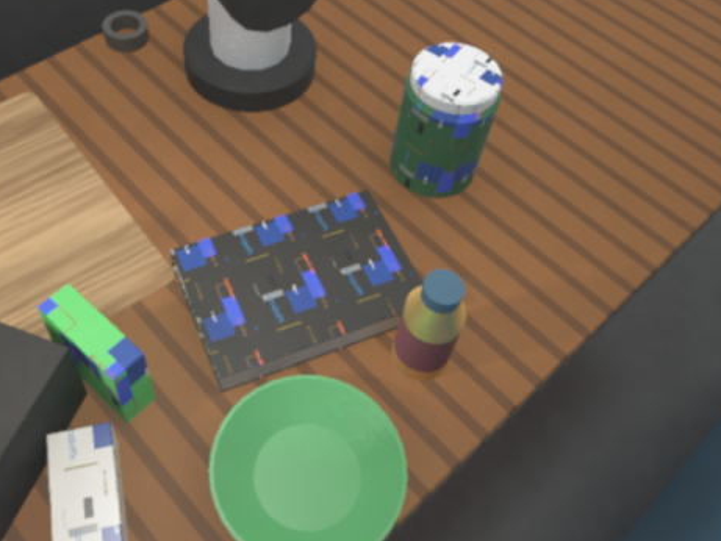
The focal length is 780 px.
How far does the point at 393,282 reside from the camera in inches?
26.19

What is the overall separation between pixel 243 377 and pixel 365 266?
0.458ft

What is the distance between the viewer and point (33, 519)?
1.816 ft

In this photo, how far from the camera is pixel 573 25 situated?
92.0 centimetres

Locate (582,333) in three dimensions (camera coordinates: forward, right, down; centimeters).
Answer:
(68.8, 18.9, 5.3)

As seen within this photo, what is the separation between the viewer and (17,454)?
52.0 cm

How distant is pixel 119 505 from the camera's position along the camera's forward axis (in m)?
0.53

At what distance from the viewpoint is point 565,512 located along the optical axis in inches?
49.68

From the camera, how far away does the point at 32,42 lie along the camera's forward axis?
1089mm

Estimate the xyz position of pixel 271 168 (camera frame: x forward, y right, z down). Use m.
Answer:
(0.752, -0.086, -0.100)

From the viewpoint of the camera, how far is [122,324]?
25.33 inches

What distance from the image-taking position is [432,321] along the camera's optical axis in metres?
0.58

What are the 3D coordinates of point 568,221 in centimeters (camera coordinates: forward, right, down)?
(75.5, 19.6, -4.8)
